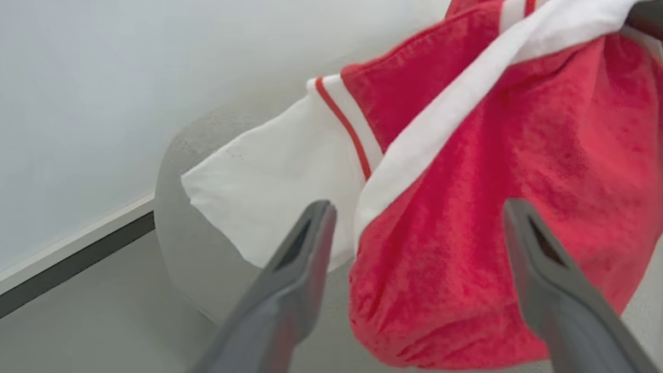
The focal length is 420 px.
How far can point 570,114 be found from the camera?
0.13 m

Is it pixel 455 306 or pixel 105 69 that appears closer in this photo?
pixel 455 306

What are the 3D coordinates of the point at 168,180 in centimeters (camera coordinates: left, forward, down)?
(17.5, 49.4, -0.7)

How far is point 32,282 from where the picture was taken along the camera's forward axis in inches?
26.94

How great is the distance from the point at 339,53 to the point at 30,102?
0.65 m

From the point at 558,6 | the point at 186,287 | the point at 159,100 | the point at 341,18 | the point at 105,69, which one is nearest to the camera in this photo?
the point at 558,6

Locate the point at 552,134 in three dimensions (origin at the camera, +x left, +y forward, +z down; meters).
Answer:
(-0.077, 0.135, -0.018)

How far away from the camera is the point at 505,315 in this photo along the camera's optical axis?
0.478 feet

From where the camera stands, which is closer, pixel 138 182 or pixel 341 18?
pixel 138 182

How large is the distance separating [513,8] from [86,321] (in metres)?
0.74

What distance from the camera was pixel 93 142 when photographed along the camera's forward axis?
2.202 ft

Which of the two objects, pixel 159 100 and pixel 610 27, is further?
pixel 159 100

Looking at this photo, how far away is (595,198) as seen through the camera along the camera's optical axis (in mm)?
133

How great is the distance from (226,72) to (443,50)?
71.6cm

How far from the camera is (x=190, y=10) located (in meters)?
0.69

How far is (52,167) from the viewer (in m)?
0.64

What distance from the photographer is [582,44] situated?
0.14m

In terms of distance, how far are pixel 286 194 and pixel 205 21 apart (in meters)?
0.62

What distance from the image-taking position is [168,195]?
0.49 metres

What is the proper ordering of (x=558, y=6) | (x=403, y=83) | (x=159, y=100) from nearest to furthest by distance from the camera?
(x=558, y=6)
(x=403, y=83)
(x=159, y=100)

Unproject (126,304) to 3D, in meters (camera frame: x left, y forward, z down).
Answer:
(0.314, 0.714, 0.184)

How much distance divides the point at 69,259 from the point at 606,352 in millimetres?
797

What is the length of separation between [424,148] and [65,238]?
72.0 centimetres
